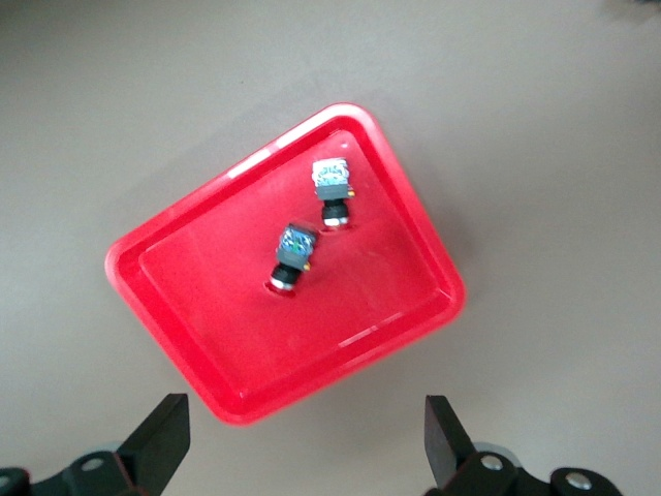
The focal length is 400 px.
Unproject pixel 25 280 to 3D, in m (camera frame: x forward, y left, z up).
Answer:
(0.462, 0.359, -0.033)

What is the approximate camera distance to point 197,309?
46.6cm

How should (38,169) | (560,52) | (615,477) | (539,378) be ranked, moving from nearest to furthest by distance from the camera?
(560,52) → (38,169) → (539,378) → (615,477)

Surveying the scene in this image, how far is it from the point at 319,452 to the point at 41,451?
14.41 inches

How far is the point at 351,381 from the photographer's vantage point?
0.49 m

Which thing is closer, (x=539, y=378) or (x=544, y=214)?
(x=544, y=214)

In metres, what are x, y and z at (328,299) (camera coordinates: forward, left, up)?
(0.460, 0.005, -0.053)

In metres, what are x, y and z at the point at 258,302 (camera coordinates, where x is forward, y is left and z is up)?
(0.463, 0.087, -0.057)

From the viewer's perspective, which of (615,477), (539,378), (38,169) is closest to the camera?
(38,169)

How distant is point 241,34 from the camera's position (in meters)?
0.39

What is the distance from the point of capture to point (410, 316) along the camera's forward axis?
1.501 ft

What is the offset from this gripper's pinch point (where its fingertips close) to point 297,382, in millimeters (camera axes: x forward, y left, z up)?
(311, 32, -93)

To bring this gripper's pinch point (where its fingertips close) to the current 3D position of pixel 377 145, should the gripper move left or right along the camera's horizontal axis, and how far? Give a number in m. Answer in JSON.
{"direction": "right", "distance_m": 0.053}

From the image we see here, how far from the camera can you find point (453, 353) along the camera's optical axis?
1.566 ft

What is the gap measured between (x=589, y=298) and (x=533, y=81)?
25.0 cm

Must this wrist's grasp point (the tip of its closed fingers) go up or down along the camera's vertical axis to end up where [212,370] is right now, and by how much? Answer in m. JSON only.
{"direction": "down", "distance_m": 0.081}

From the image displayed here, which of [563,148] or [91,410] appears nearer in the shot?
[563,148]

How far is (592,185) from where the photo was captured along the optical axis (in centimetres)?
42.3

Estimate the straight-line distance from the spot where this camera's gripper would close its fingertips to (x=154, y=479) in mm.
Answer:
62

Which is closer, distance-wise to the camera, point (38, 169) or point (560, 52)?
point (560, 52)

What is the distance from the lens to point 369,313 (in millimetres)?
464

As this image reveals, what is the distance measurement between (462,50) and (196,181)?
0.993ft

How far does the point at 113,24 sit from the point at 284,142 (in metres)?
0.21

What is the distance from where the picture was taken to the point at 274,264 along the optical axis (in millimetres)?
451

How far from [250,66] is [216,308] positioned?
10.45 inches

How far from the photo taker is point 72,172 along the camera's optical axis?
1.408ft

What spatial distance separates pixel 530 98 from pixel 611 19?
0.326 feet
